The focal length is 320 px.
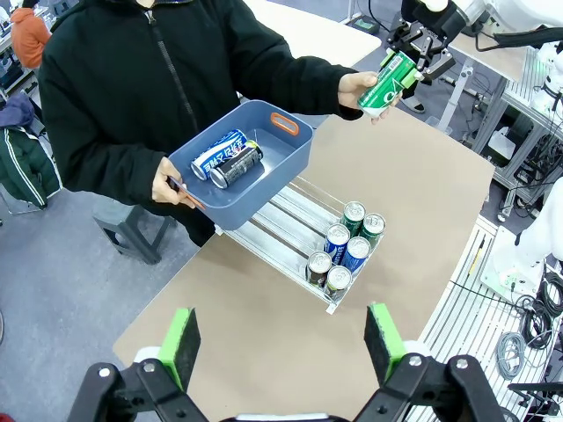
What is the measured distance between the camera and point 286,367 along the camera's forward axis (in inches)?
26.72

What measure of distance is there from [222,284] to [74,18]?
0.71 metres

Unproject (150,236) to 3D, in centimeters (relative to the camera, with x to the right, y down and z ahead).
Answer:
(-80.3, 14.8, 181.2)

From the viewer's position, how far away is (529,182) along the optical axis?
1.70 meters

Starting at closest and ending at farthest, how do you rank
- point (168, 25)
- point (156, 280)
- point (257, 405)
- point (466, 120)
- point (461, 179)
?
point (168, 25), point (257, 405), point (461, 179), point (156, 280), point (466, 120)

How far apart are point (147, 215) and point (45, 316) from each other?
1.00 m

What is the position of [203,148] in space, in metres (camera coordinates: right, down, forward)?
(-0.175, -0.143, 0.676)

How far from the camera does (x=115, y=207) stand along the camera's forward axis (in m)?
1.46

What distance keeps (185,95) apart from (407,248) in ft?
2.23

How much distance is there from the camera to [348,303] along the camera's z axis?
0.75 m

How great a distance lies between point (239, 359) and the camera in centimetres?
69.0

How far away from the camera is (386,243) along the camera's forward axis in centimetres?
81.9

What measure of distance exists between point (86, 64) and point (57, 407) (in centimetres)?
190.9

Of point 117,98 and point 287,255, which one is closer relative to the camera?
point 117,98

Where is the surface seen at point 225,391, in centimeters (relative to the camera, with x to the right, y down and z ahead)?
(-13.4, 41.8, 65.0)

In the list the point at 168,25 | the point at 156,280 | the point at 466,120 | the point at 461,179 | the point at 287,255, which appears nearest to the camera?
the point at 168,25

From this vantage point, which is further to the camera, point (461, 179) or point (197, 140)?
point (461, 179)

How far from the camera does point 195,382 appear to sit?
660 mm

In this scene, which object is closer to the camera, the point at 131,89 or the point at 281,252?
the point at 131,89

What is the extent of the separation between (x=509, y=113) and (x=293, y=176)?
2.21 meters

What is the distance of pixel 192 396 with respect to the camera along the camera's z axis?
64.2 cm

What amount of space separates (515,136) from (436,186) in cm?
152.5

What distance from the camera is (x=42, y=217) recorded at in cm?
194.6
